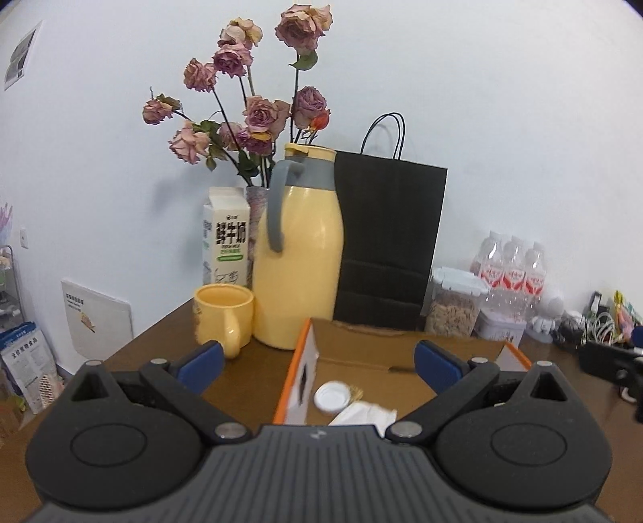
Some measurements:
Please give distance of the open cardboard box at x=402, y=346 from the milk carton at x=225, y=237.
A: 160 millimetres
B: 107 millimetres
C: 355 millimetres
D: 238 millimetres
C

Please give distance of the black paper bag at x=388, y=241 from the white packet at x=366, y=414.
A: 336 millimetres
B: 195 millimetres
A

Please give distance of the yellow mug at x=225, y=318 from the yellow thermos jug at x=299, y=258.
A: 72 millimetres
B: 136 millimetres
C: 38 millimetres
B

